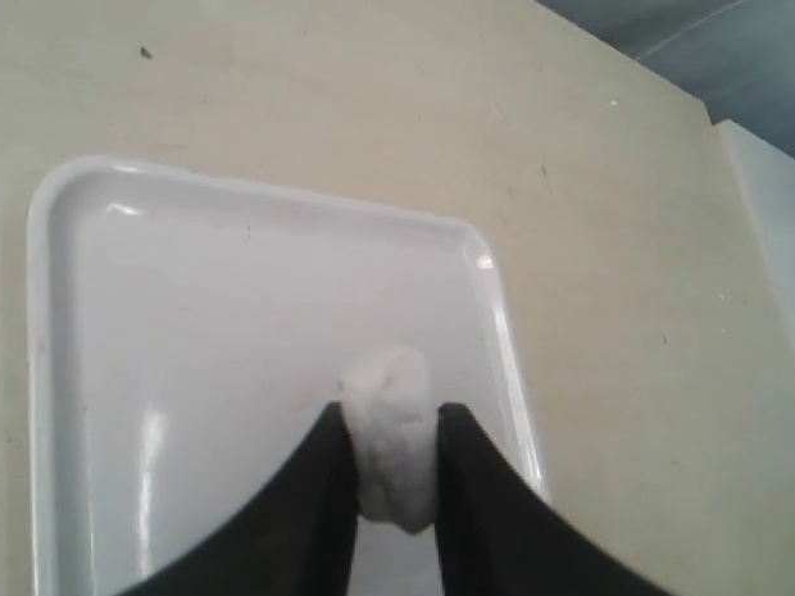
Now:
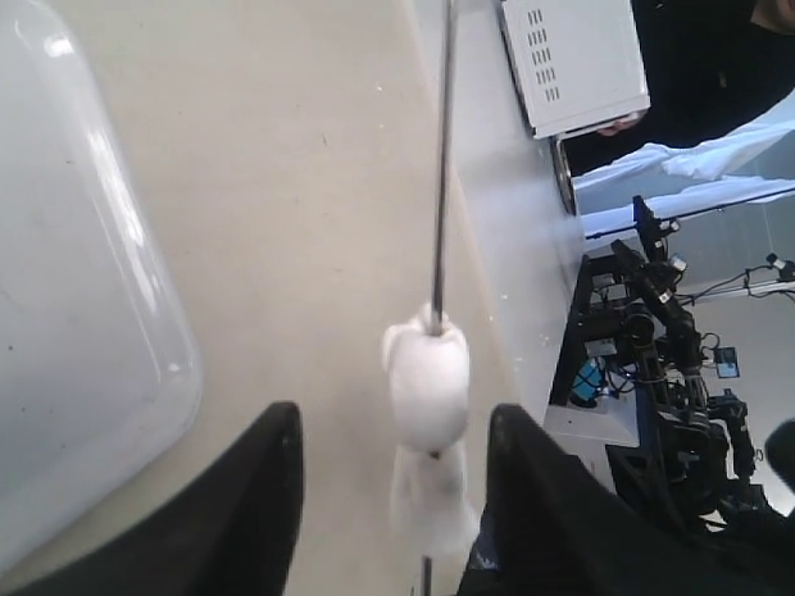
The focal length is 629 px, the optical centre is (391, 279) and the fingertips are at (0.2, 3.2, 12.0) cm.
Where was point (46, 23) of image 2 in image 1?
[480, 248]
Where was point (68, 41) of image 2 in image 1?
[491, 261]
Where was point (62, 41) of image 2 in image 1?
[487, 260]
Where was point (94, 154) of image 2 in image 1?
[498, 332]
